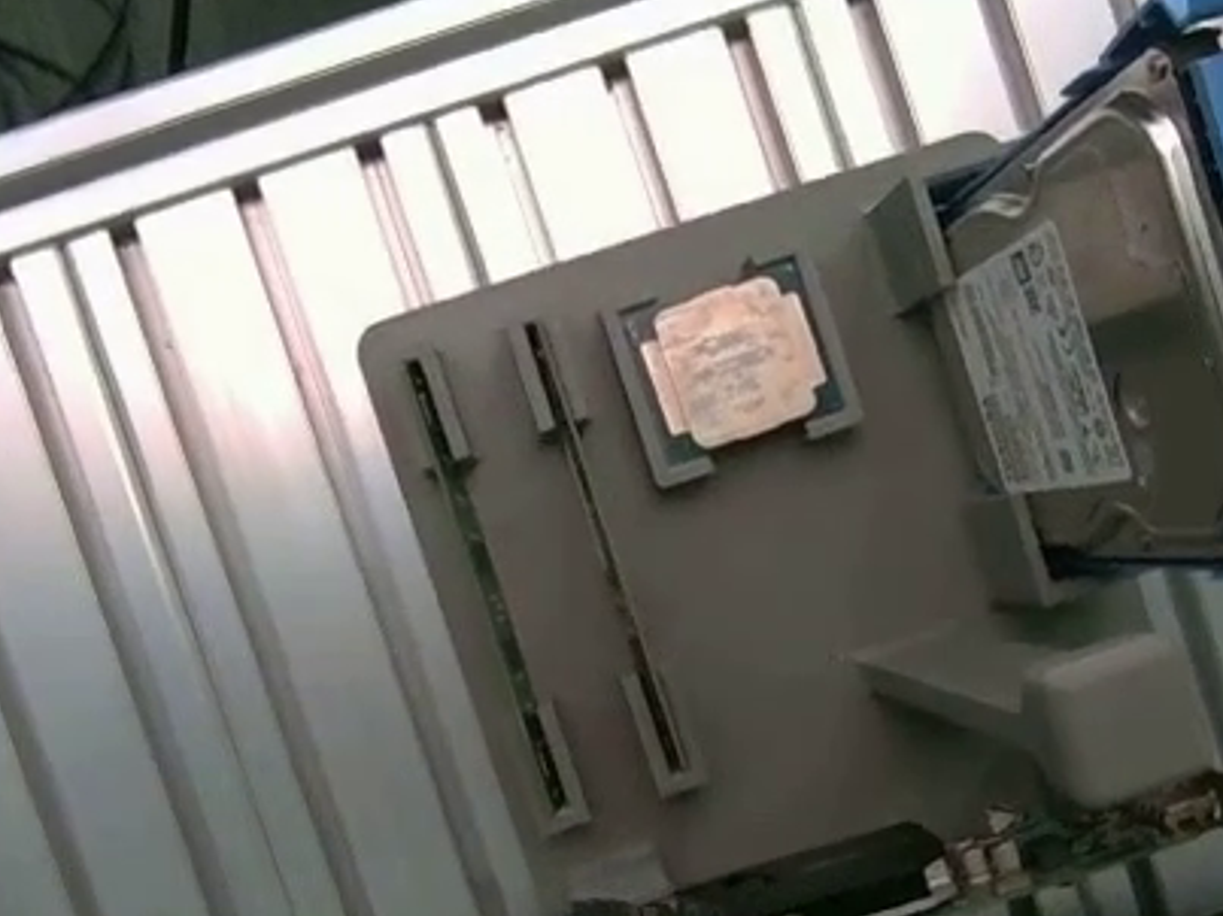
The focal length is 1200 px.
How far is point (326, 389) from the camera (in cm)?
36.9
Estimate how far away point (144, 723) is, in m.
0.369
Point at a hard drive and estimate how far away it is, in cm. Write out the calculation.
Pixel: (1145, 332)
Opposite edges: (1080, 102), (1214, 559)
Span in pixels = √((1214 − 1080)² + (559 − 102)²) = 476 px
True span ≈ 10.1 cm
Depth = focal length × true span ÷ span in pixels = 1200 × 10.1 ÷ 476 = 25.5 cm
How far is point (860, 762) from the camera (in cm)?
36.6
